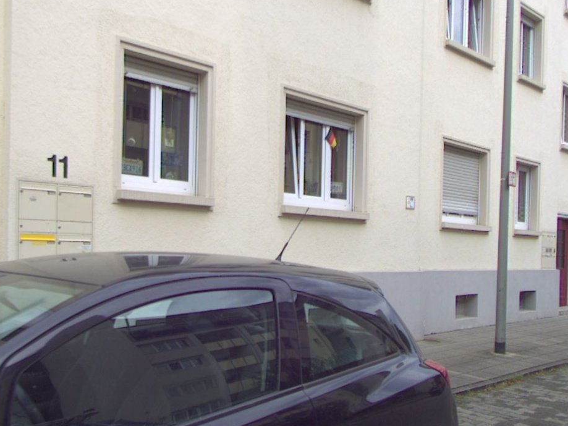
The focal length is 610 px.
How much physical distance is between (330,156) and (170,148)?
2.48m

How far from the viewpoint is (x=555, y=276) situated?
47.3ft

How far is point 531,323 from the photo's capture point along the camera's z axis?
12683mm

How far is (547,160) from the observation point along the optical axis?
14272mm

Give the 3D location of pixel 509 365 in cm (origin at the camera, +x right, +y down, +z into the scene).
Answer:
(289, 190, 818)

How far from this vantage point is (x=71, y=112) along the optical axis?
5.70 metres

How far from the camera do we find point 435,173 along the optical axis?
1088 centimetres

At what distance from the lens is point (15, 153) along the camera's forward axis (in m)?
5.29

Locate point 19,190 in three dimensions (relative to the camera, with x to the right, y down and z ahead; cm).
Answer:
(-237, -20, 529)

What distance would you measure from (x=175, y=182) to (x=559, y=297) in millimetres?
10947

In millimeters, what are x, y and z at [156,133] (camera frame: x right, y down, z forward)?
(-1396, -836, 6645)

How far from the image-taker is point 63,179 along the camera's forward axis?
221 inches

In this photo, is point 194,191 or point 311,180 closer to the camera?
point 194,191

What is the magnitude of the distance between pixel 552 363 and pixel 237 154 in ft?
16.8

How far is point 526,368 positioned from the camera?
318 inches

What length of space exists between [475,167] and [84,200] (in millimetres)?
8560

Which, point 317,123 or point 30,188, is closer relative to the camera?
point 30,188

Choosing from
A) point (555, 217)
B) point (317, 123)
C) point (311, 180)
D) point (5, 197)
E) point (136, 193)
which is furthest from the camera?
point (555, 217)

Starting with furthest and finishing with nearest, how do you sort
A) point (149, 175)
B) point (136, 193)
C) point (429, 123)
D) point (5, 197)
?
point (429, 123) > point (149, 175) > point (136, 193) > point (5, 197)

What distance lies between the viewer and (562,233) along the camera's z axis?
16.7 m

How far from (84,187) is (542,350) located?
7257 mm

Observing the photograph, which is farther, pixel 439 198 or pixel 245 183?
pixel 439 198

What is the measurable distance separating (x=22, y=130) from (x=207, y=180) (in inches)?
85.8
